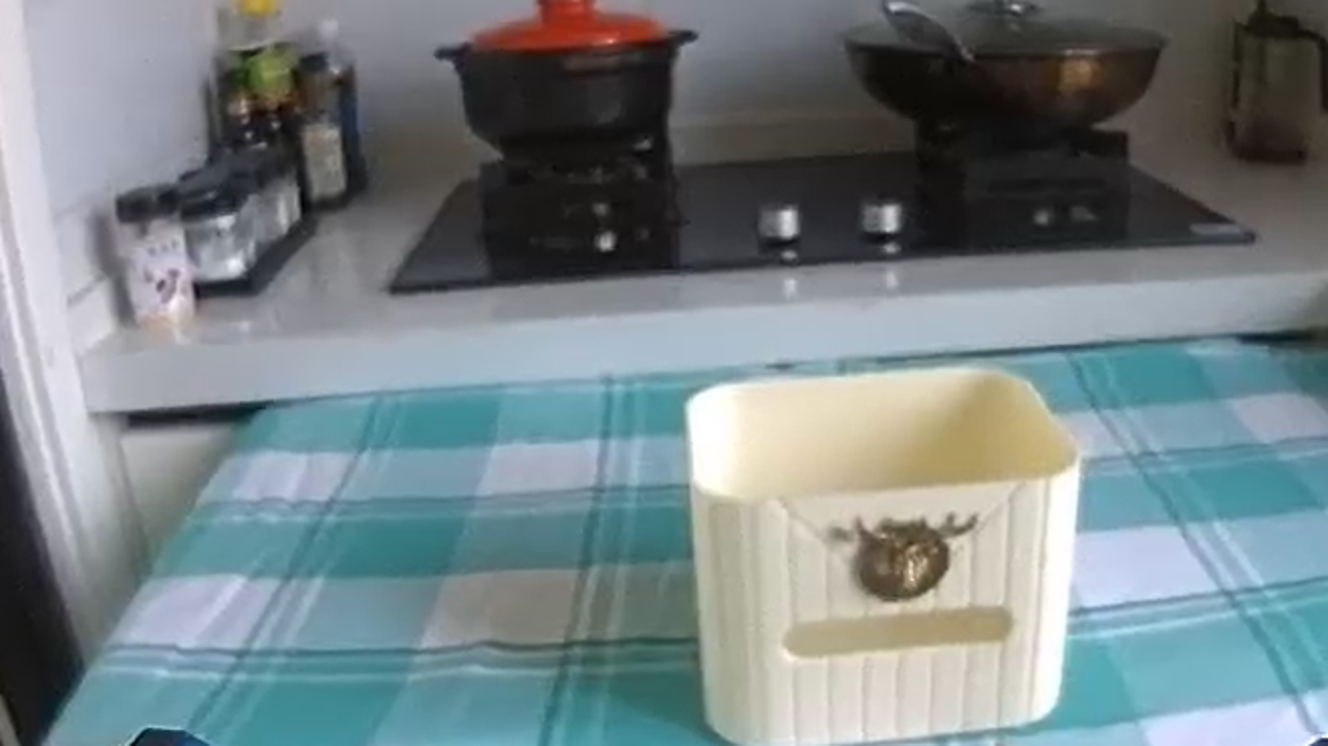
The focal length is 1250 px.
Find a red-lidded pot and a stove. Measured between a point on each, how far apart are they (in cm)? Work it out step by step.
Red-lidded pot: at (561, 77), depth ≈ 108.4 cm
Stove: at (954, 196), depth ≈ 116.4 cm
Offset across the image ≈ 37.5 cm
Depth offset = 116.4 - 108.4 = 8.0 cm
Straight-line distance = √(offset across the image² + depth offset²) = √(37.5² + 8.0²) = 38.3 cm
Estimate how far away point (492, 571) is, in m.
0.690
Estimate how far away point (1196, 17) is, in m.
1.437
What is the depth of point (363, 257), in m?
1.106
